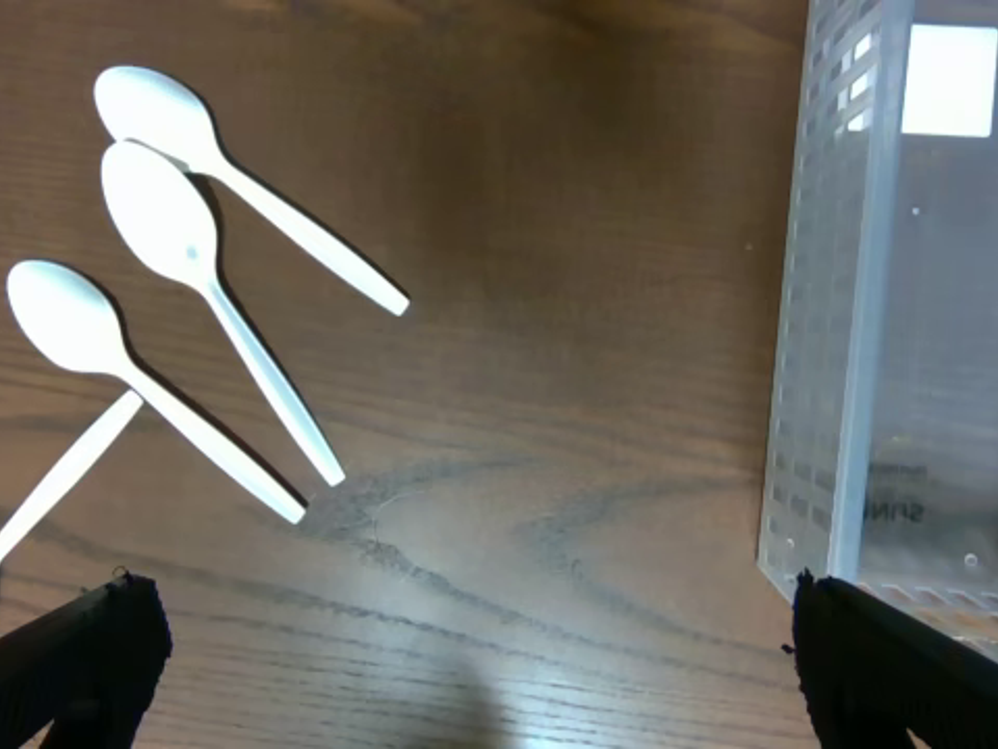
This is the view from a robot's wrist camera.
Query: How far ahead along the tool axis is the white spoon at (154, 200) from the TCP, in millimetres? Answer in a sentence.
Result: The approach-axis offset between the TCP and the white spoon at (154, 200) is 216 mm.
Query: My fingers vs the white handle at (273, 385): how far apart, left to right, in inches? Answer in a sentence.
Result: Laterally, the white handle at (273, 385) lies away from the gripper tips by 3.4 in left.
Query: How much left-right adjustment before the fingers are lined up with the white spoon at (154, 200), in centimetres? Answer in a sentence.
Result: I need to move sideways to line up with the white spoon at (154, 200), and the move is 13.3 cm left.
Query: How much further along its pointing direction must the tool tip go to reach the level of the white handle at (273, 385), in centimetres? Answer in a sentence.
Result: The fingertips would draw level with the white handle at (273, 385) after a forward move of 19.0 cm.
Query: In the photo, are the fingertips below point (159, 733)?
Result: No.
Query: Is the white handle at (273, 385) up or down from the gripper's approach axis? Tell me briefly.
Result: Move down.
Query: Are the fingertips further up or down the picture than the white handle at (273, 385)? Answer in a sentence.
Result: In the picture, the fingertips appear further down.
